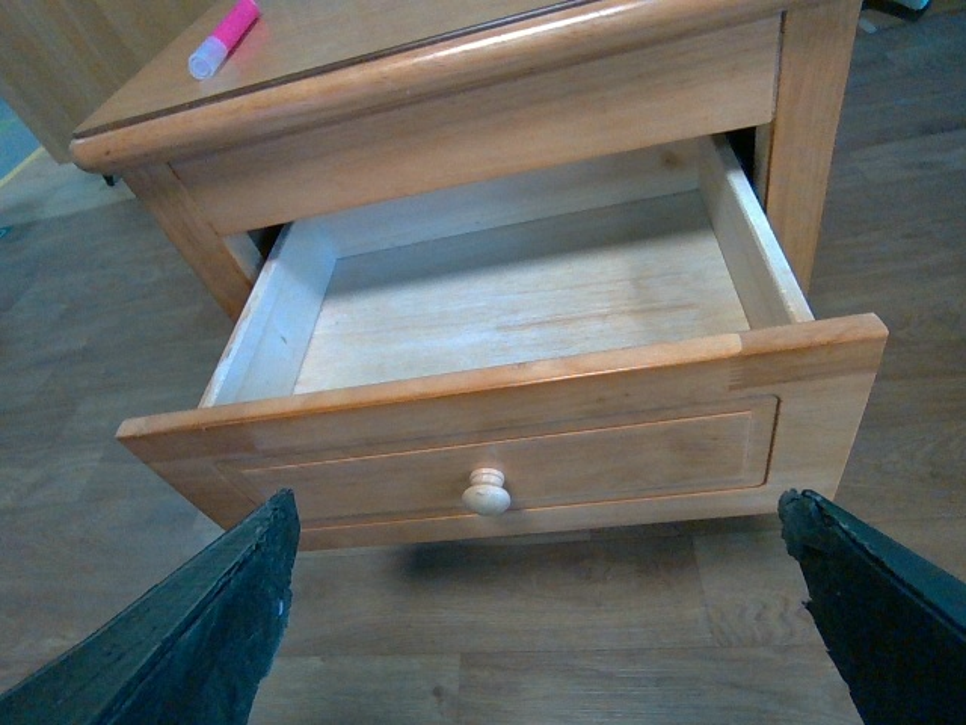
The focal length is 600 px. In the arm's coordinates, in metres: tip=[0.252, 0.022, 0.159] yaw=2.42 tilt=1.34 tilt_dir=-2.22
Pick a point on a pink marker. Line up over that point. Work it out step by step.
Pink marker: pixel (219, 44)
Spot straight below the gripper: below the image
Error right in the image ~ -0.192 m
Error up in the image ~ 0.379 m
Image right, in the arm's axes = (cos(yaw), sin(yaw)) = (cos(2.42), sin(2.42)) = (-0.751, 0.661)
Image up, in the arm's axes = (-sin(yaw), cos(yaw)) = (-0.661, -0.751)
Move = error right * image right + error up * image up = -0.192 * (-0.751, 0.661) + 0.379 * (-0.661, -0.751) = (-0.106, -0.412) m
New position = tip + move = (0.252, 0.022) + (-0.106, -0.412) = (0.146, -0.390) m
Distance to move = sqrt((-0.106)**2 + (-0.412)**2) = 0.425 m
Lined up already (within 0.02 m)? 0.425 >= 0.02, so no
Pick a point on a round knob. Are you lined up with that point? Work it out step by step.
Round knob: pixel (488, 499)
Spot straight below the gripper: below the image
Error right in the image ~ -0.053 m
Error up in the image ~ 0.117 m
Image right, in the arm's axes = (cos(yaw), sin(yaw)) = (cos(2.42), sin(2.42)) = (-0.751, 0.661)
Image up, in the arm's axes = (-sin(yaw), cos(yaw)) = (-0.661, -0.751)
Move = error right * image right + error up * image up = -0.053 * (-0.751, 0.661) + 0.117 * (-0.661, -0.751) = (-0.038, -0.123) m
New position = tip + move = (0.252, 0.022) + (-0.038, -0.123) = (0.214, -0.101) m
Distance to move = sqrt((-0.038)**2 + (-0.123)**2) = 0.129 m
Lined up (within 0.02 m)? 0.129 >= 0.02, so no
